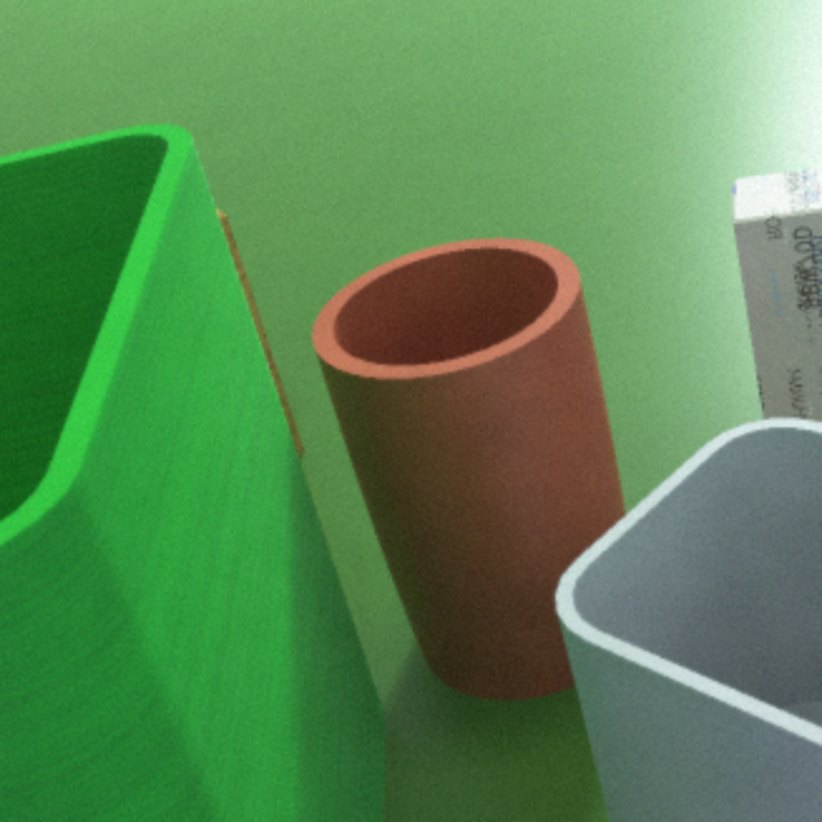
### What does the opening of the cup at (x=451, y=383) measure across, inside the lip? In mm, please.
53 millimeters.

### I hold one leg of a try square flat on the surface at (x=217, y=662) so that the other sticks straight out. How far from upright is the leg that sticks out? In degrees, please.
90°.

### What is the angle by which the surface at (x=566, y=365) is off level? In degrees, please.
90°.

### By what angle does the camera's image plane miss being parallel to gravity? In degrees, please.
31°.

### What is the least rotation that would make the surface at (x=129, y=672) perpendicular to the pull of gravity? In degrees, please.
90°.

